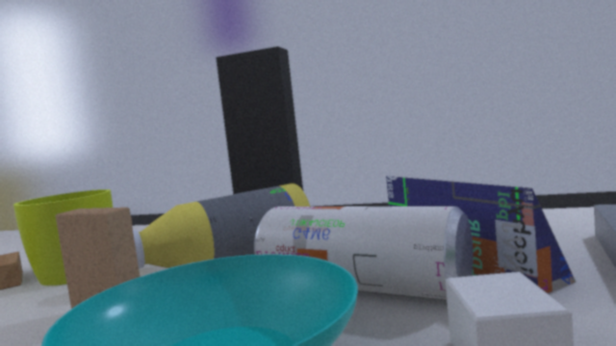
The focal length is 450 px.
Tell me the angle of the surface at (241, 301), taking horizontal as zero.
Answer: 39°
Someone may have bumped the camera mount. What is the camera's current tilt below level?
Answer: 6°
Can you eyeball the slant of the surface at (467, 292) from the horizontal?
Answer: 0°
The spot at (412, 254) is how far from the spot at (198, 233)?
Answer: 17.3 centimetres
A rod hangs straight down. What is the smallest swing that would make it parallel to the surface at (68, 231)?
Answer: 0°
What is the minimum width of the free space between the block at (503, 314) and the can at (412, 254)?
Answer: 2.8 centimetres
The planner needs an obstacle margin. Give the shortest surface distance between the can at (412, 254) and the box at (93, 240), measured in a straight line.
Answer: 7.5 centimetres
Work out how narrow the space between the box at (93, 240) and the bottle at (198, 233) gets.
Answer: 2.7 centimetres
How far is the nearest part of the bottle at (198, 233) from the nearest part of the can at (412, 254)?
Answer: 3.7 centimetres
